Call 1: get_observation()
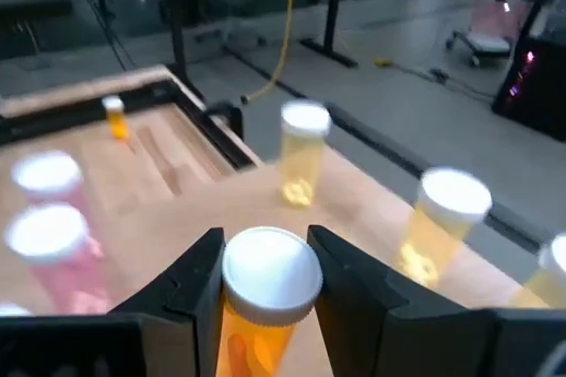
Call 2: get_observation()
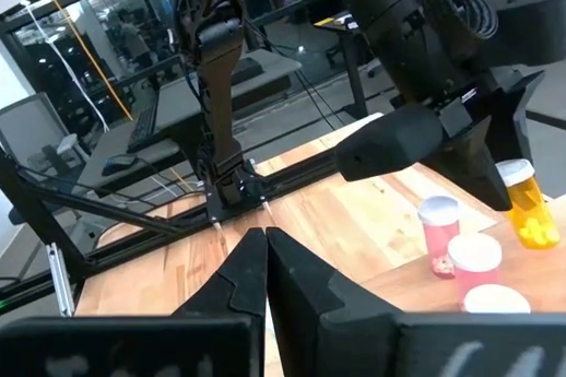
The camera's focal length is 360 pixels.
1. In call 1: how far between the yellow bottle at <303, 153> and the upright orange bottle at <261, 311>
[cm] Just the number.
13.6
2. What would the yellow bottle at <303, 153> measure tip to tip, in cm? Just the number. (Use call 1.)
6.9
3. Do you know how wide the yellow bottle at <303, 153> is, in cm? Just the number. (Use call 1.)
2.6
